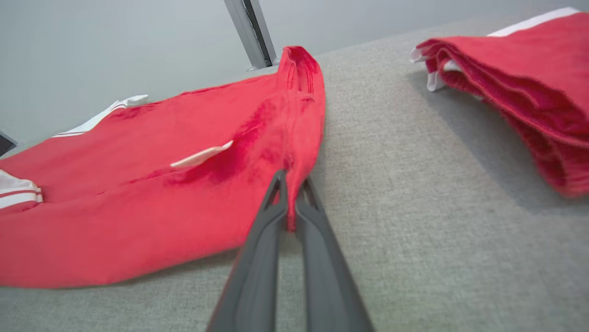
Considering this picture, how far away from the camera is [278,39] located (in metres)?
0.567

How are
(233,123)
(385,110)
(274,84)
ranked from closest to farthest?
1. (385,110)
2. (233,123)
3. (274,84)

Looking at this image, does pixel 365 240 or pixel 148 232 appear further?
pixel 148 232

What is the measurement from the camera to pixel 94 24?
521 mm

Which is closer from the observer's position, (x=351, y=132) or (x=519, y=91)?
(x=519, y=91)

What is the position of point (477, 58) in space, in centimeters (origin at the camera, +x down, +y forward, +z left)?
(-5.7, 12.0, -10.0)

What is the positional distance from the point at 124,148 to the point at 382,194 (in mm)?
253

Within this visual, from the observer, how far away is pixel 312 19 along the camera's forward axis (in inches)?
20.88

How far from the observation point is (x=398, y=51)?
0.245 meters

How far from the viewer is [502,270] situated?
97mm

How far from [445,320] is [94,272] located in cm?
20.5

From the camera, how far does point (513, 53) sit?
11.9 centimetres

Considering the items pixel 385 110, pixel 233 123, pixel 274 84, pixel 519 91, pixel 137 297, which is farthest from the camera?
pixel 274 84

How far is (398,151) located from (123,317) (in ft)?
0.647

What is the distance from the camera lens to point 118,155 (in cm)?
22.8

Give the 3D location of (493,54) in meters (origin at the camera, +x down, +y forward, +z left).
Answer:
(-0.060, 0.120, -0.110)

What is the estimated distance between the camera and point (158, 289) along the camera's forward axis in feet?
0.432

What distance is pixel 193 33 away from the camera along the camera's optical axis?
1.782ft

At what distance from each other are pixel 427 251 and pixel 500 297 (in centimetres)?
3.2

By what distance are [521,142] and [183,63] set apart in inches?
26.83

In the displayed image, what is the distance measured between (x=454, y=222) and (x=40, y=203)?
0.340 m

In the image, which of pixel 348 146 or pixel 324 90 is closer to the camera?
pixel 348 146

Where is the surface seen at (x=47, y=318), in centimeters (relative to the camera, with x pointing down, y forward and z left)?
(10.4, 13.8, 16.4)
